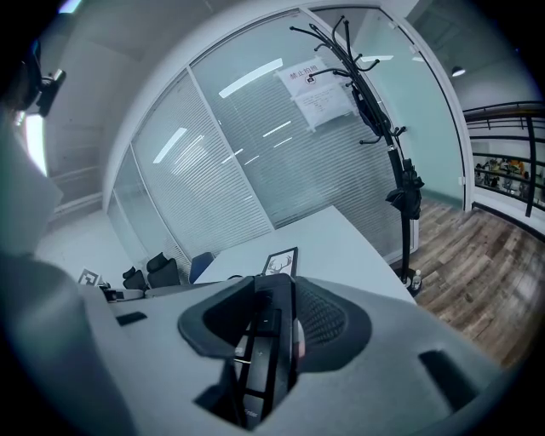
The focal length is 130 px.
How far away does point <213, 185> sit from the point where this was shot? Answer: Looks like 35.4 inches.
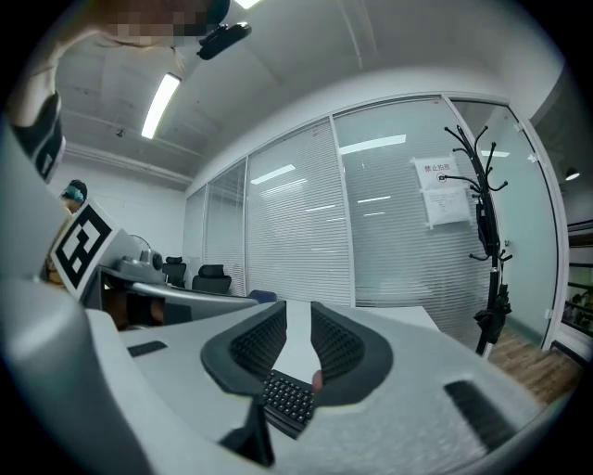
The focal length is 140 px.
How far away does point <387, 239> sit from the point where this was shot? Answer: Looks like 31.3 inches.
